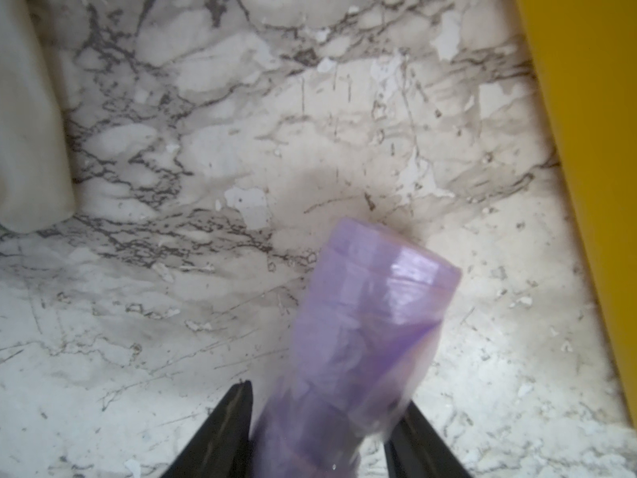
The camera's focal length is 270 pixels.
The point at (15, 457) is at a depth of 116 millimetres.
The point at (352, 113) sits 89 millimetres from the camera.
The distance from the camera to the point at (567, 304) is 96 millimetres.
